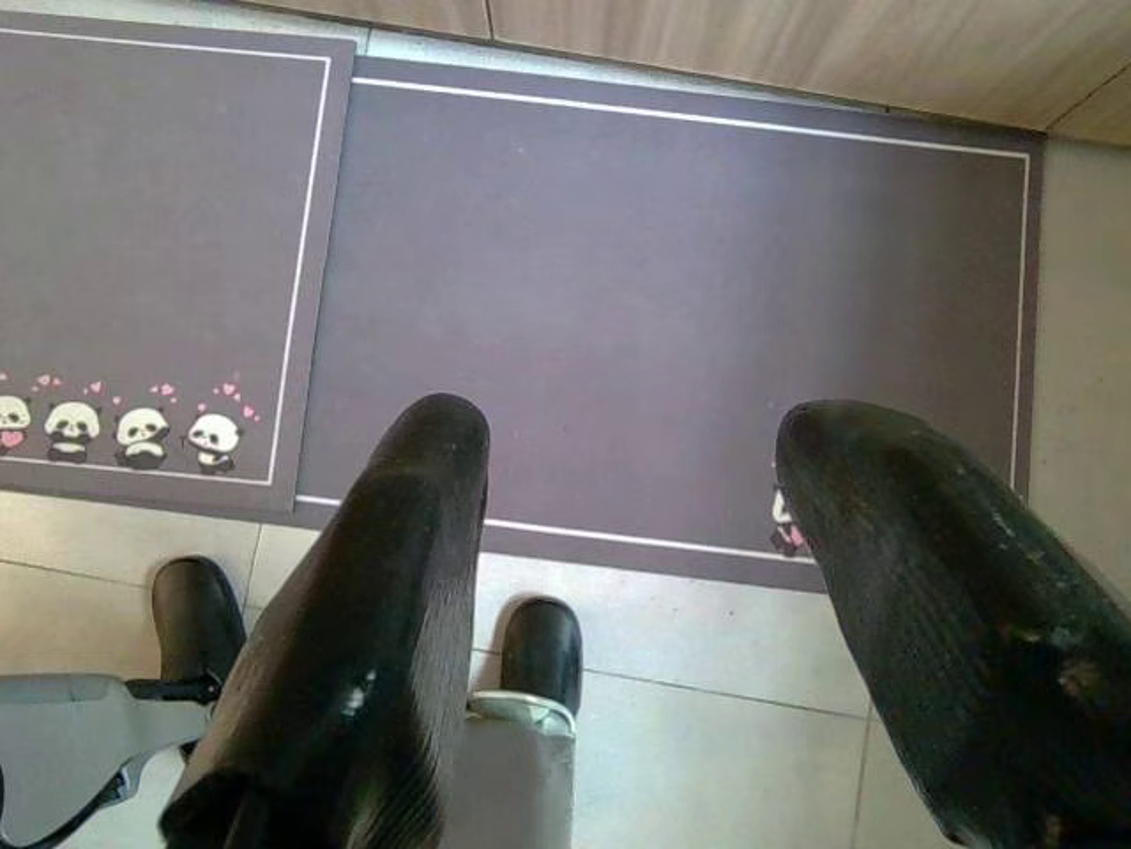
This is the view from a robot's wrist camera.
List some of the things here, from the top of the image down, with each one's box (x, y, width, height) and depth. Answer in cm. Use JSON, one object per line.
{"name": "wooden cabinet", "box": [490, 0, 641, 129], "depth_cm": 56.3}
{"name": "black shoe", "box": [152, 555, 94, 131], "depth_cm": 59.1}
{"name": "black shoe", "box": [500, 598, 83, 118], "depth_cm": 61.3}

